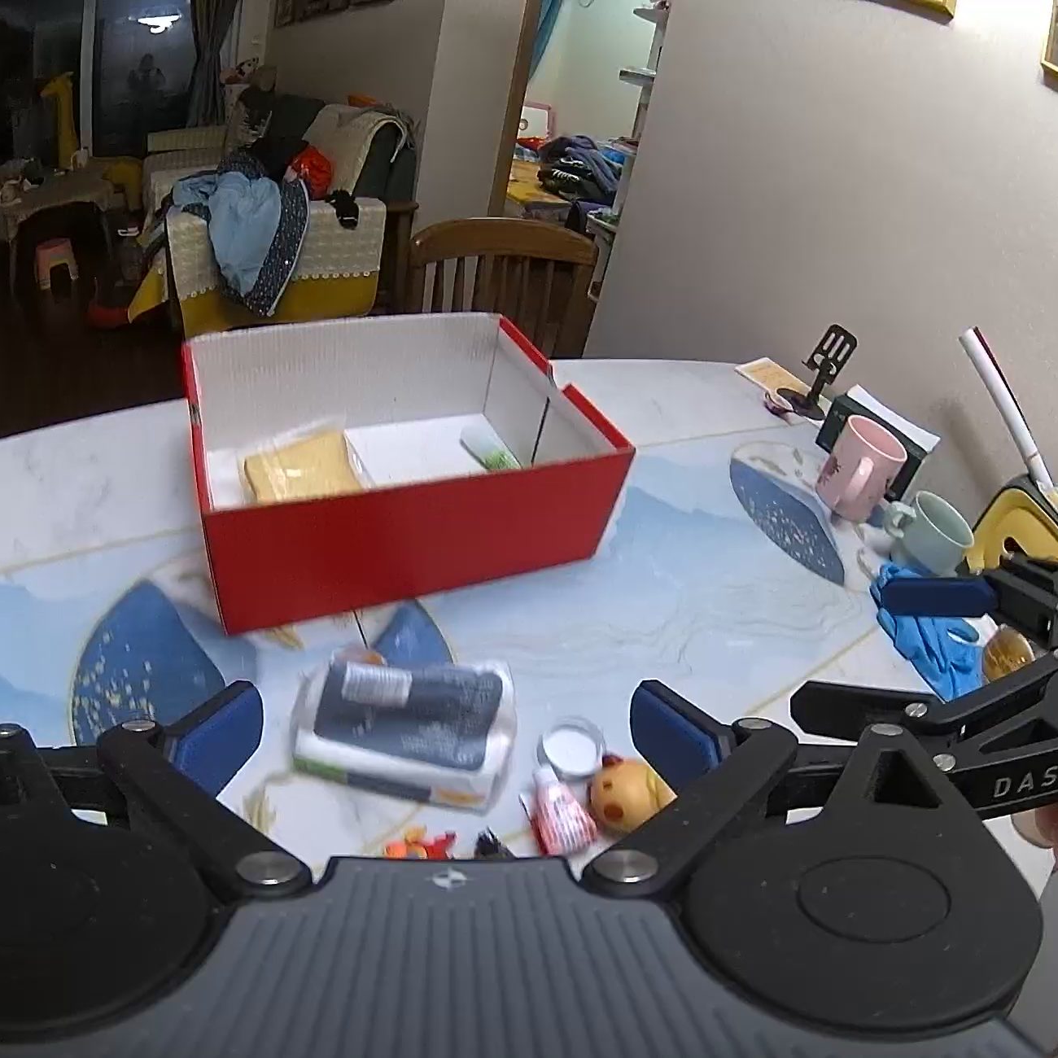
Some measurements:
What's the end-to-end length of the wrapped dark packet at x=408, y=729?
About 11.8 centimeters.
Give the 3D distance separating the wrapped dark packet at x=408, y=729 and the table at x=7, y=522.
About 37.1 centimeters.
